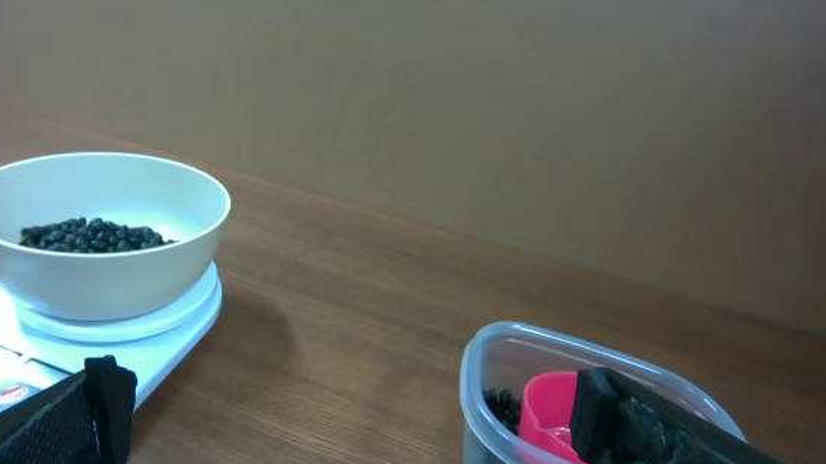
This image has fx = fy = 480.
> hmm, the white bowl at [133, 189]... left of my hand or right?
a. left
b. right
a
